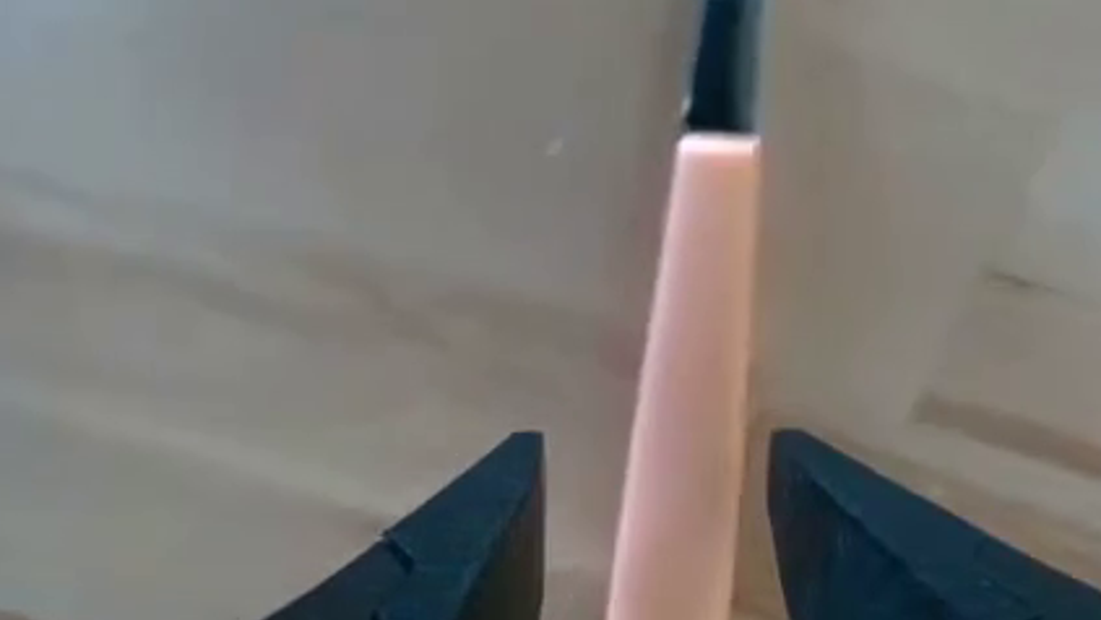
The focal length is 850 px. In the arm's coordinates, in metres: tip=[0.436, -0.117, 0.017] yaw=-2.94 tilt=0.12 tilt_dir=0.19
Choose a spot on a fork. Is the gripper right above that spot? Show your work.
Fork: at (683, 449)
Spot straight below the gripper: (674, 410)
Offset right in the image ≈ 0.002 m
Offset up in the image ≈ -0.005 m
Image right, in the arm's axes = (cos(yaw), sin(yaw)) = (cos(-2.94), sin(-2.94)) = (-0.980, -0.200)
Image up, in the arm's axes = (-sin(yaw), cos(yaw)) = (0.200, -0.980)
Move = offset right × image right + offset up × image up = 0.002 × (-0.980, -0.200) + (-0.005) × (0.200, -0.980) = (-0.003, 0.004) m
Goal = tip + move = (0.436, -0.117) + (-0.003, 0.004) = (0.433, -0.113) m
Distance to move = √((-0.003)² + 0.004²) = 0.005 m
Lined up (within 0.02 m)? 0.005 < 0.02, so yes
